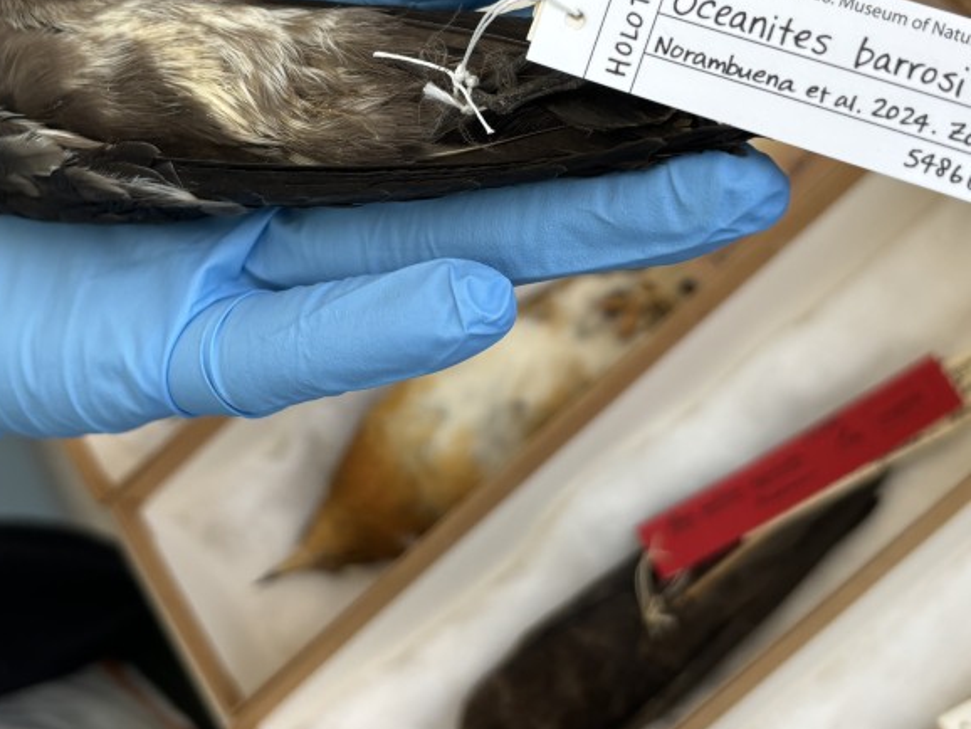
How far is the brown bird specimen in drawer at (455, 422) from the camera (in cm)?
39.1
